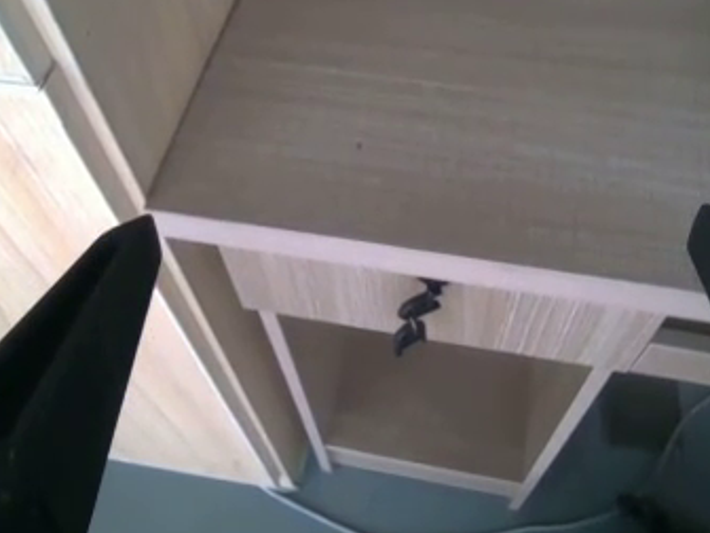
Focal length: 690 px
the camera and the point at (292,529) less than 50 in apart? (Y/N)

Y.

I'd like the distance from the camera to the point at (320,72).

17.4 in.

nearer the camera? the point at (17,22) or the point at (472,479)

The point at (17,22).

